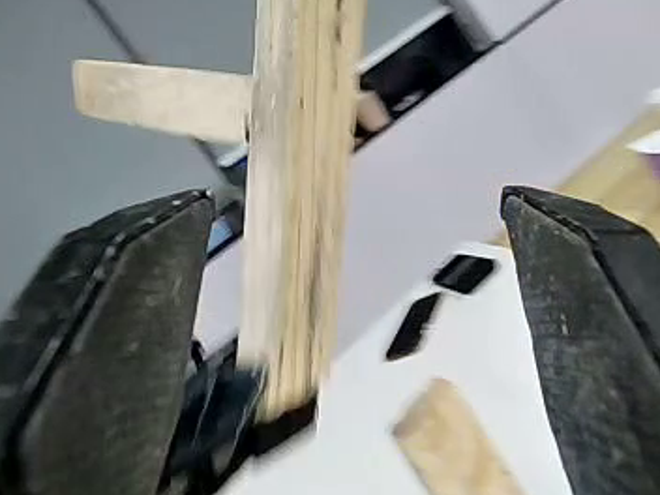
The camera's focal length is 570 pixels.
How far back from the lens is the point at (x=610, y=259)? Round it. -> 7 cm
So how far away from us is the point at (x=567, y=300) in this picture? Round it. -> 8 cm
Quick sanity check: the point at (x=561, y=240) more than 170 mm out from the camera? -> no
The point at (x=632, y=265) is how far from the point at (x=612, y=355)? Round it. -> 1 cm
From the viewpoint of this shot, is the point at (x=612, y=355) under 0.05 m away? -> no
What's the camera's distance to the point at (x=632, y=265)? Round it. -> 7 cm
